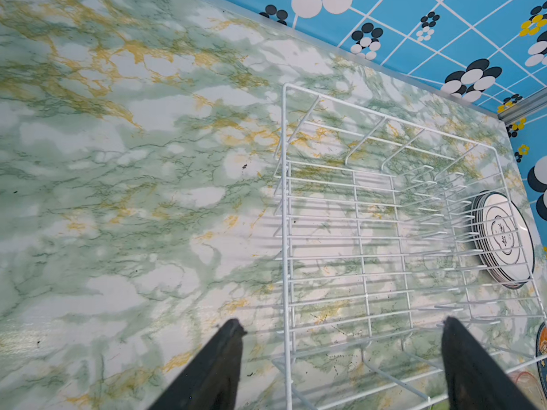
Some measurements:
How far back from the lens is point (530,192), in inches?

Approximately 28.7 inches.

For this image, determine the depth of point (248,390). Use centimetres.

It's 36.7 centimetres away.

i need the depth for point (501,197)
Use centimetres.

Somewhere near 57.5 centimetres.

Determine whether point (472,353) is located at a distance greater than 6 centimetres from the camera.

Yes

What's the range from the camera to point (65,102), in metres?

It's 0.372 metres away.

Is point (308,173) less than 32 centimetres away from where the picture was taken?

No

